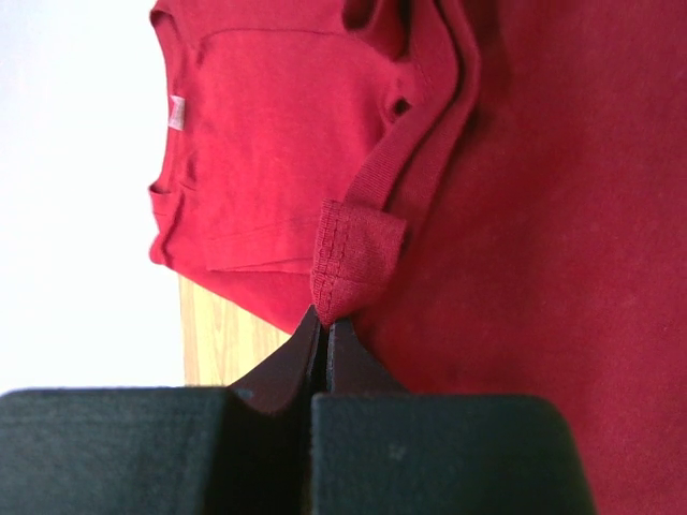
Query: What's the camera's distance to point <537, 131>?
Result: 6 in.
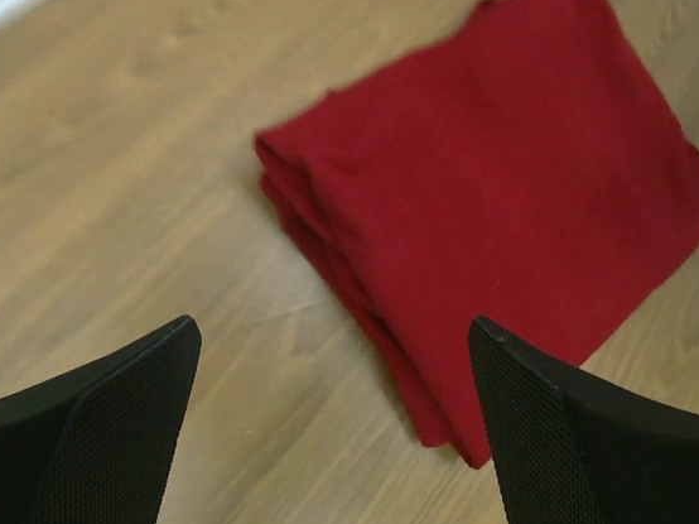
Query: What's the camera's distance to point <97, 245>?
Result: 10 in.
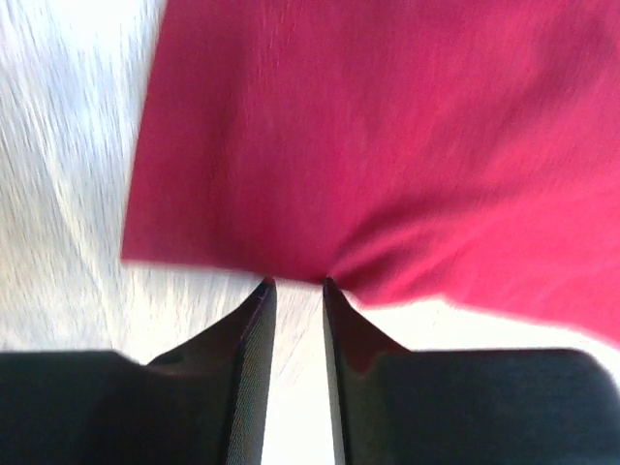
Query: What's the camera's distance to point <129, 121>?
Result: 4 in.
